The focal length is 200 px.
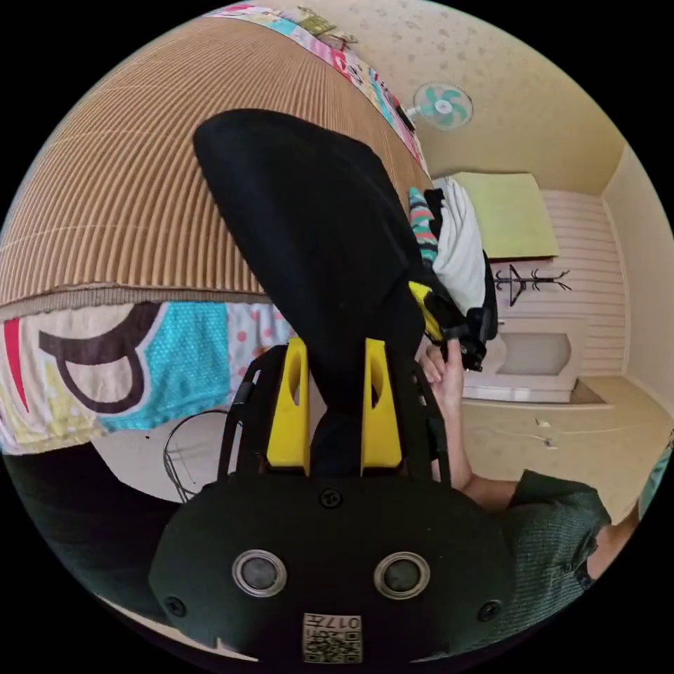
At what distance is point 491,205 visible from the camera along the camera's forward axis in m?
1.427

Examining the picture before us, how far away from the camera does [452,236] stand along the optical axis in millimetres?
485

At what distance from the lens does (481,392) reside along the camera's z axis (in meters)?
2.179

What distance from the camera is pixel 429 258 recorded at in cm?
50.8

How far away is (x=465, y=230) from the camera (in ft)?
1.532

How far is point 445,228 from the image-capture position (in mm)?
499

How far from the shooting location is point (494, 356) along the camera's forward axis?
6.530 ft

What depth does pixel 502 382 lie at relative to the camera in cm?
198.6

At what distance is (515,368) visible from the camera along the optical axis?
1848 millimetres
